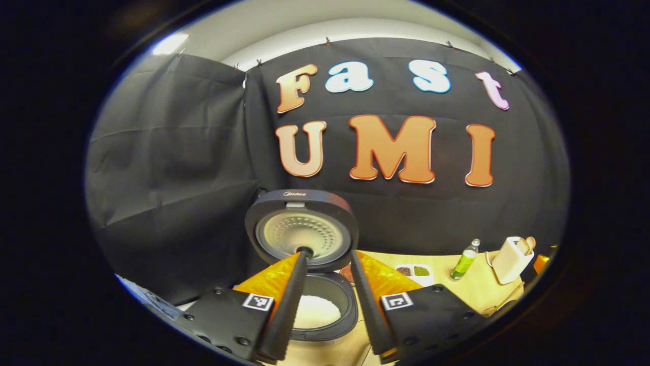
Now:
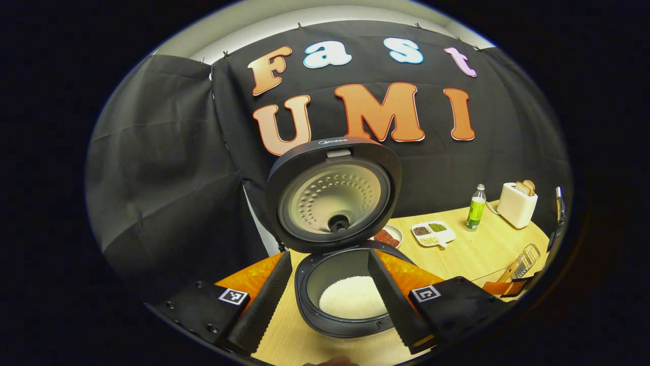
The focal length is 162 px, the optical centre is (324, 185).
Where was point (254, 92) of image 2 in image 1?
[278, 109]
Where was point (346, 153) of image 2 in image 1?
[302, 205]
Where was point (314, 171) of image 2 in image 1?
[279, 213]
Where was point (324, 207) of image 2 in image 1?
[293, 238]
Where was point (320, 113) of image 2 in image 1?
[333, 142]
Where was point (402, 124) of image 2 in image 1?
[412, 163]
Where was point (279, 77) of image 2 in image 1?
[302, 98]
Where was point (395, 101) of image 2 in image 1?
[409, 138]
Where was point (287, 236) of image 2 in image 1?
[263, 252]
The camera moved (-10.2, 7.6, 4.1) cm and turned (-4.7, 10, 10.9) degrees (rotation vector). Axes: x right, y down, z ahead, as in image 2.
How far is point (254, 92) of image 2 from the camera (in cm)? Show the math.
Match in image 1: (278, 109)
Lens distortion: too large to triangulate
Depth by eye ≈ 66.0 cm
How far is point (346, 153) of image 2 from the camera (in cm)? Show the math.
Match in image 1: (302, 205)
Lens distortion: small
Without the rotation = (302, 205) rotated by (4.7, -10, -10.9) degrees = (276, 199)
Shift in x = 276 - 346 = -70 px
Pixels from centre = 276 - 324 = -48 px
Depth = (focal length * move right - pixels from centre * move ahead) / shift = (162 * (-10.2) - (-48) * 4.1) / (-70) = (-1652.4 - (-196.8)) / (-70) = -1455.6 / (-70) = 20.8 cm
